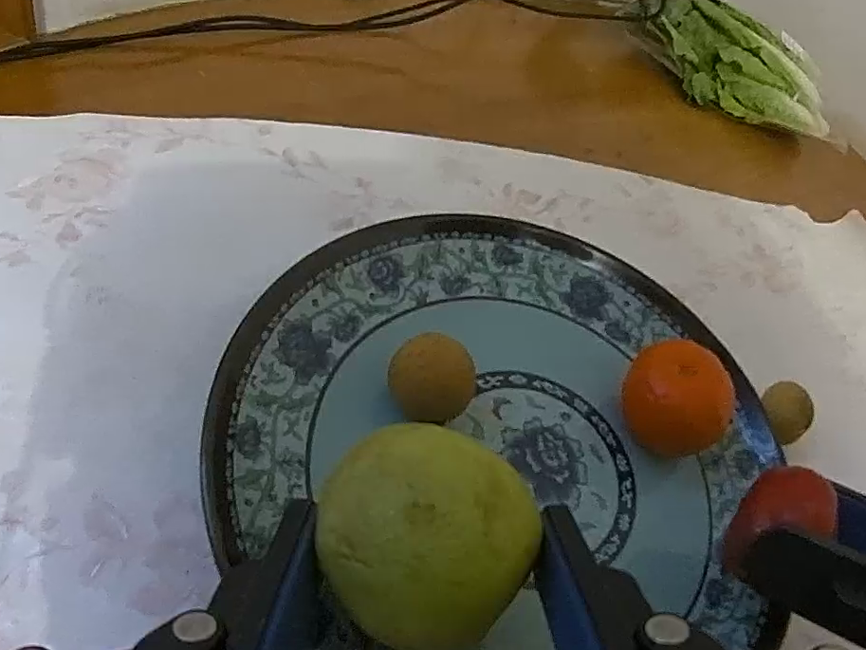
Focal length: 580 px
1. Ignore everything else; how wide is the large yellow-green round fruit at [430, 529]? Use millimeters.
41 mm.
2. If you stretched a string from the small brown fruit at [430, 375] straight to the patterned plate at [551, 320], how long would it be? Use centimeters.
6.3 cm.
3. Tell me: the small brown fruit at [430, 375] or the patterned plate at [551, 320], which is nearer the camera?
The small brown fruit.
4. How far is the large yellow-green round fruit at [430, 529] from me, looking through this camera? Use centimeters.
9.5 cm.
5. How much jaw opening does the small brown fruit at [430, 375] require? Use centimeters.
2.2 cm.
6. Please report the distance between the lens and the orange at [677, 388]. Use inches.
6.1 in.
